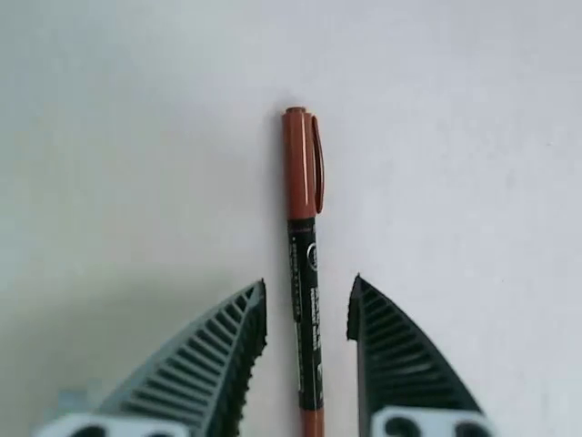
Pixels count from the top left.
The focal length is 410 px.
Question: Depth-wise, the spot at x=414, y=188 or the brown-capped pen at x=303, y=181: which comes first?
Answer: It looks like the brown-capped pen at x=303, y=181 is nearer.

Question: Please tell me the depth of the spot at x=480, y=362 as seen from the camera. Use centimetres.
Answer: About 21.7 cm.

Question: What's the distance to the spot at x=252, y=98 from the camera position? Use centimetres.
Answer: About 18.3 cm from the camera.

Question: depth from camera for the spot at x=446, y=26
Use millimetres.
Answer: Estimated at 197 mm.

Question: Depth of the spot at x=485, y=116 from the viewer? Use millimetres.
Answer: Maybe 205 mm.

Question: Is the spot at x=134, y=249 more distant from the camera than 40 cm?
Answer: no

